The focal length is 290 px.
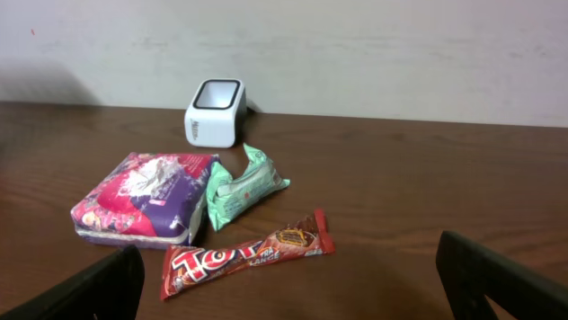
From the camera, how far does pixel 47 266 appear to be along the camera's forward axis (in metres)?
0.296

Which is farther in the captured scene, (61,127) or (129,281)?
(61,127)

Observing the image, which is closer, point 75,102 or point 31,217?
point 31,217

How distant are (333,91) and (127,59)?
44.3 cm

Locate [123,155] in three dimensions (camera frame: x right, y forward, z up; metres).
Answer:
(-0.270, 0.487, 0.008)

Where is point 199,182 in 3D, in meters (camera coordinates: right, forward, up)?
(-0.095, 0.327, -0.025)

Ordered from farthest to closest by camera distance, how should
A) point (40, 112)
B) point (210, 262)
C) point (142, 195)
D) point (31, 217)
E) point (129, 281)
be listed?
point (40, 112) > point (31, 217) > point (142, 195) > point (210, 262) > point (129, 281)

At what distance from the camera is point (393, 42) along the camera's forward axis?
504mm

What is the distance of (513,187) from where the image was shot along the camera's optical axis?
386 mm

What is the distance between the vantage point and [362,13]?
49.0cm

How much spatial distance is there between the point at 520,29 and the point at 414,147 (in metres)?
0.249

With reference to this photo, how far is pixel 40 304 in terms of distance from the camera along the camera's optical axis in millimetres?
61

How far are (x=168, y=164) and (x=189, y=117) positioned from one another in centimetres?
15.8

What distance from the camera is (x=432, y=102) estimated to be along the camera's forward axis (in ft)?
1.792

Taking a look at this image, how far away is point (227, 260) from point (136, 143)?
349 mm

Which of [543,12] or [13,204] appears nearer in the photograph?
[13,204]

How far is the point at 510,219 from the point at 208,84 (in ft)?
1.601

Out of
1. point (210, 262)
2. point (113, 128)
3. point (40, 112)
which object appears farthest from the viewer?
point (40, 112)

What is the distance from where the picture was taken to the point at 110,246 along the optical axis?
31.7 centimetres

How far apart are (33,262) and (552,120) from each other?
31.50 inches

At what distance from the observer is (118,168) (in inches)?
13.78

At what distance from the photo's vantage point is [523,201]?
1.186 feet

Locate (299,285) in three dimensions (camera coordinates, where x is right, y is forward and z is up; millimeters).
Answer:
(15, 271, -117)
